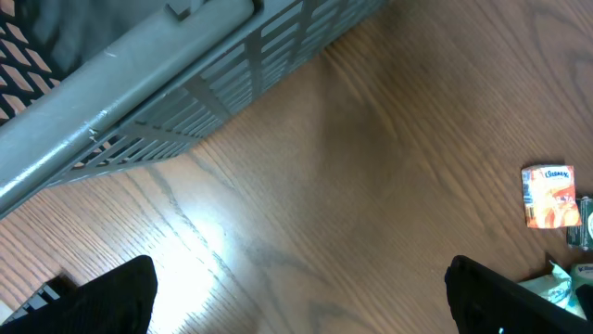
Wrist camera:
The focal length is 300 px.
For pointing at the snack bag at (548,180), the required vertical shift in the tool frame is down.
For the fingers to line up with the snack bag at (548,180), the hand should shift 29.7 centimetres to the right.
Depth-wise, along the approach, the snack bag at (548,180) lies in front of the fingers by 24.1 centimetres.
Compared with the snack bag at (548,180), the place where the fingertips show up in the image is lower.
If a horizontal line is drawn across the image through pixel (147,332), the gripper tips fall above it.
